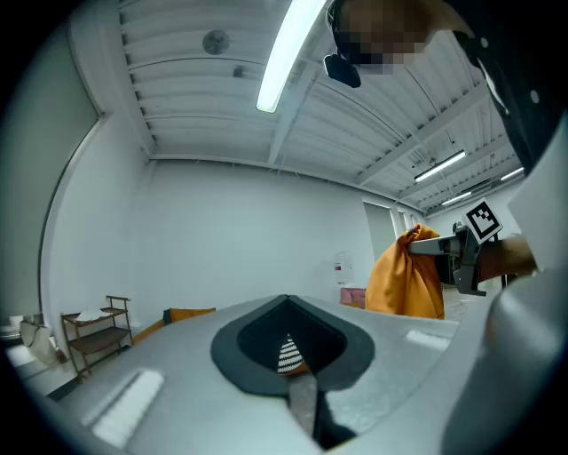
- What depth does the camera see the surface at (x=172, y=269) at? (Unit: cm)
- 126.4 centimetres
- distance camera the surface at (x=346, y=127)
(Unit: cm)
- 144.5 centimetres
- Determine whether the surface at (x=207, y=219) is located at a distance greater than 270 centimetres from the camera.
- no
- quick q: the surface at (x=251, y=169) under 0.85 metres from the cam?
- no
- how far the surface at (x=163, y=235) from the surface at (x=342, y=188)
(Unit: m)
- 3.032 metres
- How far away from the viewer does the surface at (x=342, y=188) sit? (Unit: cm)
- 251.5 centimetres
